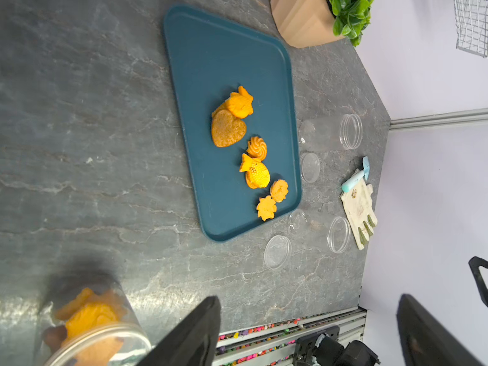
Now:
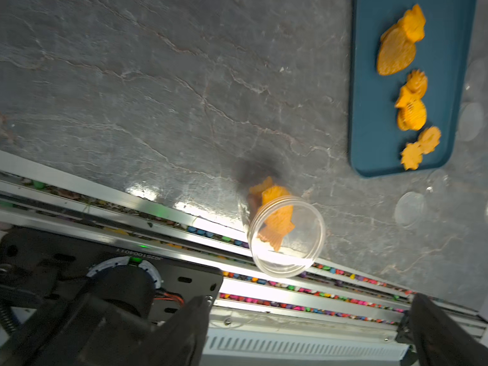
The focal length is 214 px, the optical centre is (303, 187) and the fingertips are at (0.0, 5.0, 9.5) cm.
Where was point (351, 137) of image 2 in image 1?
[197, 208]
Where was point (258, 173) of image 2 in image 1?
[72, 283]
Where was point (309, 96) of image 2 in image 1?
[136, 181]
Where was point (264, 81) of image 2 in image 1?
[62, 177]
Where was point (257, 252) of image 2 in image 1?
out of view
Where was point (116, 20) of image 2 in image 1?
out of view
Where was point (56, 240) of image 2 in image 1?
out of view
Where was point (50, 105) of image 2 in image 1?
out of view
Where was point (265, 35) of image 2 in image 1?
[53, 127]
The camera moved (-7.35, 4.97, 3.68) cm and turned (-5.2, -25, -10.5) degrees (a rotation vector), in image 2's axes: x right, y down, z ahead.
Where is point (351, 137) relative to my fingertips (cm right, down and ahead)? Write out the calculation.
In image 1: (197, 208)
Lens distortion: small
Corrected for the turn = (197, 208) rotated by (5.2, 25, 10.5) degrees = (298, 178)
Disparity in x = 298 - 351 = -53 px
Pixels from centre = 298 - 303 = -5 px
Depth = (focal length * move right - pixels from centre * move ahead) / disparity = (214 * (-7.35) - (-5) * 3.68) / (-53) = (-1572.9 - (-18.4)) / (-53) = -1554.5 / (-53) = 29.3 cm
Right of the camera ≈ 6.6 cm
Down from the camera ≈ -6.4 cm
Offset = (right, down, depth) - fingertips = (6.6, -6.4, 29.3) - (0.0, 5.0, 9.5) = (6.6, -11.4, 19.8) cm
Is that point where the fingertips would close? no
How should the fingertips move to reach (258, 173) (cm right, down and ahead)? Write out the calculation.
In image 1: (72, 283)
Lens distortion: small
Corrected for the turn = (72, 283) rotated by (5.2, 25, 10.5) degrees = (211, 214)
Disparity in x = 211 - 258 = -47 px
Pixels from centre = 211 - 303 = -92 px
Depth = (focal length * move right - pixels from centre * move ahead) / disparity = (214 * (-7.35) - (-92) * 3.68) / (-47) = (-1572.9 - (-338.56)) / (-47) = -1234.34 / (-47) = 26.3 cm
Right of the camera = (x - centre x) * depth / focal length = (258 - 303) * 26.3 / 214 = -5.5 cm
Down from the camera = (y - centre y) * depth / focal length = (173 - 187) * 26.3 / 214 = -1.7 cm
Offset = (right, down, depth) - fingertips = (-5.5, -1.7, 26.3) - (0.0, 5.0, 9.5) = (-5.5, -6.7, 16.8) cm
Is that point where the fingertips would close? no
